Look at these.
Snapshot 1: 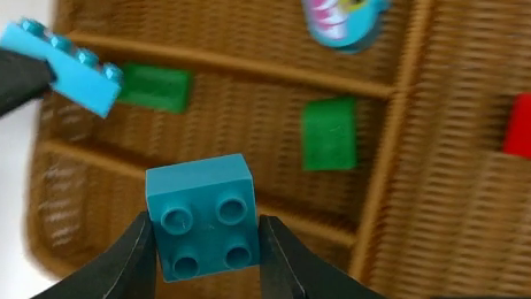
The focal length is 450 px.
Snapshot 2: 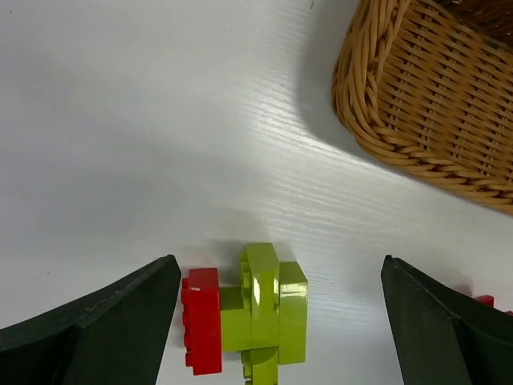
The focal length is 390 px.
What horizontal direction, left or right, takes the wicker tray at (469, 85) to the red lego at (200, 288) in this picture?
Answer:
left
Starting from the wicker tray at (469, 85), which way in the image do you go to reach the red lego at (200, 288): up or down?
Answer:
down
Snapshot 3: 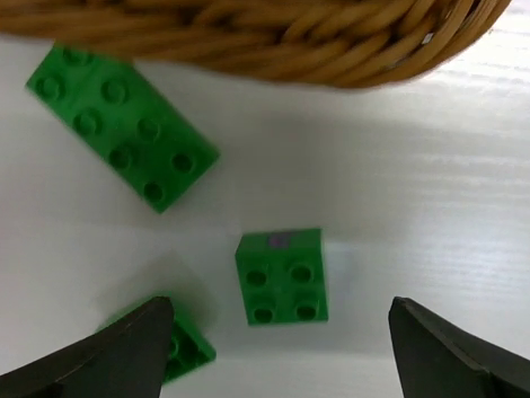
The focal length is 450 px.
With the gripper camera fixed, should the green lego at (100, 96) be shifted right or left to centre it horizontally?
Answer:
right
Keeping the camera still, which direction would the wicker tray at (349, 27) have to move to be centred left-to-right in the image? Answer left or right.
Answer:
left
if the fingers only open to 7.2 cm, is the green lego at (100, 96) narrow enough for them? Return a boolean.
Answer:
true
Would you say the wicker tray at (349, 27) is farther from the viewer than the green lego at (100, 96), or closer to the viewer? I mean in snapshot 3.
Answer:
closer
